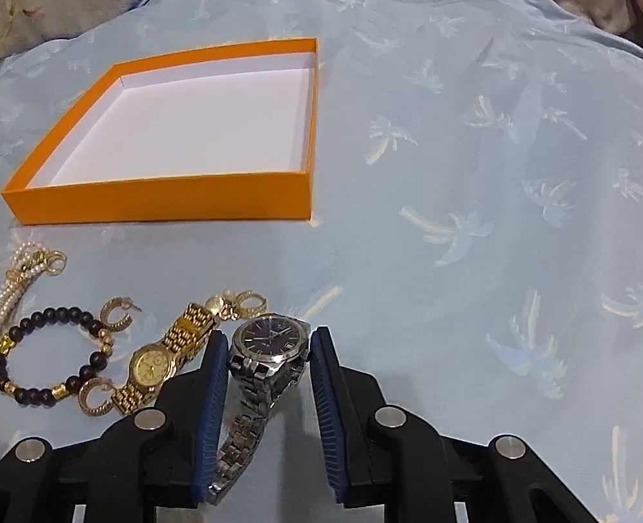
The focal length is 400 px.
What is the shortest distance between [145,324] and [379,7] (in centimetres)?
41.7

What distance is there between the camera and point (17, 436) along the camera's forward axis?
131 millimetres

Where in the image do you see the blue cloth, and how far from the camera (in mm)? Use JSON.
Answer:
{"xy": [494, 199], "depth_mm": 222}

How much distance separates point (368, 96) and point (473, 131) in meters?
0.09

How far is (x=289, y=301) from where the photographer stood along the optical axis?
18.2 cm

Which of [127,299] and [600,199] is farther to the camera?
[600,199]

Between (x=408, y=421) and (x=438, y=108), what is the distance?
0.27m

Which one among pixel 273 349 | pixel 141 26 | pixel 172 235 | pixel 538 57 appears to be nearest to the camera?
pixel 273 349

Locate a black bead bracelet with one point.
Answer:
(51, 357)

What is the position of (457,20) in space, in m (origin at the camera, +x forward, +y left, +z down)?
(0.369, -0.160, -0.262)

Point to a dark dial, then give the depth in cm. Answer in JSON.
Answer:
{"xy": [268, 338], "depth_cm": 12.1}

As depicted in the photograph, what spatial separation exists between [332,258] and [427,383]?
7.7 cm

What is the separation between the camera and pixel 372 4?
1.295ft

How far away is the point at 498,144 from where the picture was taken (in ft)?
0.83

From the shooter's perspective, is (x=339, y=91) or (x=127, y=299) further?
(x=339, y=91)

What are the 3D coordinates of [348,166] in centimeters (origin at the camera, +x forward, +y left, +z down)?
(24.7, -1.8, -5.9)

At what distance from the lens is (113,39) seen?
16.30 inches

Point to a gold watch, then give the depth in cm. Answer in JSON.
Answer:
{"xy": [157, 360], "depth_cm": 15.4}

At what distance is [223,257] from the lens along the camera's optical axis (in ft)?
0.65

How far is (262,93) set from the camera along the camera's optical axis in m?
0.31

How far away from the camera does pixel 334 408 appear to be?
0.08 metres
